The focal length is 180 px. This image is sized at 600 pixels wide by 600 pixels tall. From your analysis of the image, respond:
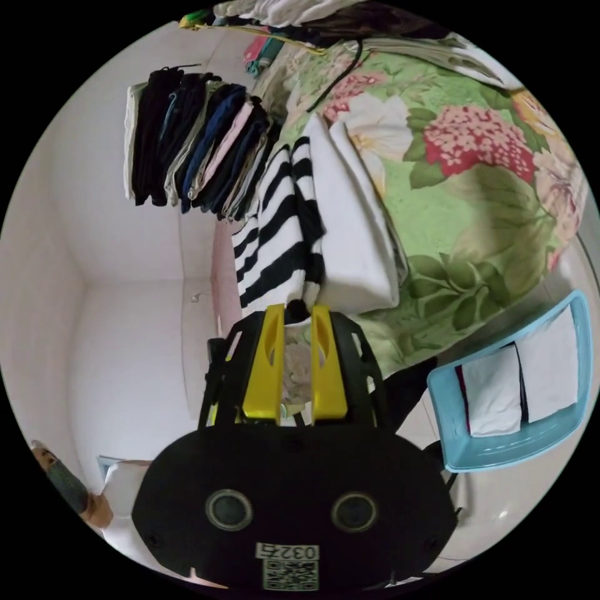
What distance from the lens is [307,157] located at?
0.133 metres

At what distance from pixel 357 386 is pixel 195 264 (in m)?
2.114

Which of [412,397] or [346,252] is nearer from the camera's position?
[346,252]

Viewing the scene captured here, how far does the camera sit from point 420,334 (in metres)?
0.115

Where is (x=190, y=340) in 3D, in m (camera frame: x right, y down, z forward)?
(-1.074, 0.352, 1.568)

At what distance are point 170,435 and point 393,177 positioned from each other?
1.982 m

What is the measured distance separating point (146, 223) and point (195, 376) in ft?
4.839

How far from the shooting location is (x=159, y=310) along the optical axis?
1.590 metres

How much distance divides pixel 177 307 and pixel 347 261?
206.3 centimetres

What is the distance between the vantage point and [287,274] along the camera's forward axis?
138mm

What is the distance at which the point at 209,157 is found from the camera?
0.919 feet

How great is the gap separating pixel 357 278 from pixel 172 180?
1.518 feet

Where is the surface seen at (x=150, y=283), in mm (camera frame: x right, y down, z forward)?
(-1770, -262, 1699)

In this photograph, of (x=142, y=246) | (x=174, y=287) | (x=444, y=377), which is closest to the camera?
(x=444, y=377)

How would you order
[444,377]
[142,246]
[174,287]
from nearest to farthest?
1. [444,377]
2. [142,246]
3. [174,287]

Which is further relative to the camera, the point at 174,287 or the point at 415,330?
the point at 174,287

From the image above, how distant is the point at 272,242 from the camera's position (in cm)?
15.9

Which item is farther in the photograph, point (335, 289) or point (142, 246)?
point (142, 246)

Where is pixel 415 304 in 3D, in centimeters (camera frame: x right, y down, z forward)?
(8.3, -0.1, 10.8)

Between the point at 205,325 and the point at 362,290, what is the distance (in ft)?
6.163

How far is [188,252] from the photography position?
1593mm

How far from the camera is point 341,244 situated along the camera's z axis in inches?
4.67

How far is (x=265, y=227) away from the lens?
0.562ft
